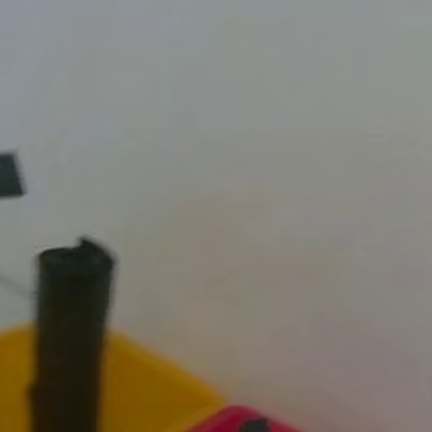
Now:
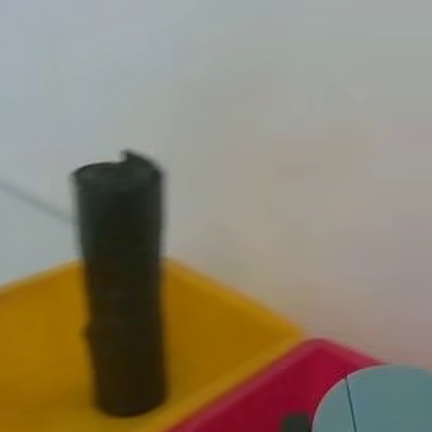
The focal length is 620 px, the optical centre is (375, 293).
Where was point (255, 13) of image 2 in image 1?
[108, 159]
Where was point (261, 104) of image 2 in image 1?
[107, 230]
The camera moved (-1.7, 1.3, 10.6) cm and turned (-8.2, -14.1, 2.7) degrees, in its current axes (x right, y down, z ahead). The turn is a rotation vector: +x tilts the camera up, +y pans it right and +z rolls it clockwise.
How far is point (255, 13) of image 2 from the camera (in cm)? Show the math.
Match in image 1: (108, 159)
Lens distortion: small
With the camera's turn undone = (108, 159) rotated by (8.2, 14.1, -2.7) degrees = (260, 85)
Shift in y = 85 - 13 = 72 px
Pixels from centre = 85 - 293 = -208 px
Depth = (focal length · move down - pixels from centre · move ahead) / shift = (620 · 1.3 - (-208) · 10.6) / 72 = (806 - (-2204.8)) / 72 = 3010.8 / 72 = 41.8 cm
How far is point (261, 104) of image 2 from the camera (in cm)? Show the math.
Match in image 1: (107, 230)
Lens distortion: small
With the camera's turn undone = (107, 230) rotated by (8.2, 14.1, -2.7) degrees = (265, 155)
Shift in y = 155 - 104 = 51 px
Pixels from centre = 155 - 293 = -138 px
Depth = (focal length · move down - pixels from centre · move ahead) / shift = (620 · 1.3 - (-138) · 10.6) / 51 = (806 - (-1462.8)) / 51 = 2268.8 / 51 = 44.5 cm
